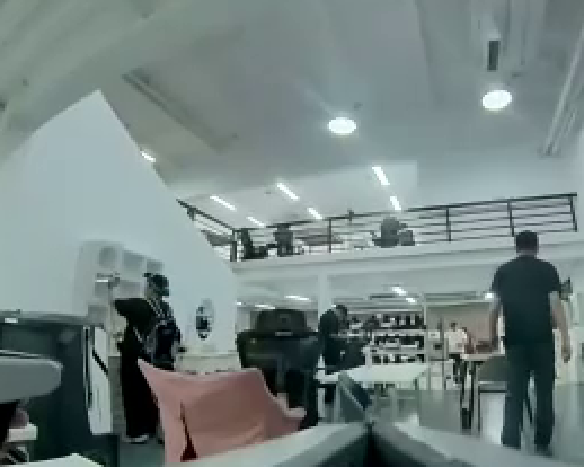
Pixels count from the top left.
Operator: Determine whether the spot at (472, 16) is positioned at a distance of less than 1.6 m from the camera.
Robot: no
Operator: Seen from the camera, which is farther off, the spot at (98, 125) or the spot at (395, 285)?
Robot: It's the spot at (395, 285).
Operator: Compute the norm of the vector from the spot at (339, 256) to the spot at (359, 231).
Robot: That's roughly 0.80 m.
Operator: Say how much deeper the spot at (204, 350) sits than the spot at (134, 201).
Robot: Close to 0.64 m.
Operator: Give an estimate of the distance between the spot at (134, 201) and the spot at (395, 285).
Robot: About 5.12 m apart.
Operator: Give me the range from the camera to the spot at (359, 231).
Robot: Around 7.14 m.
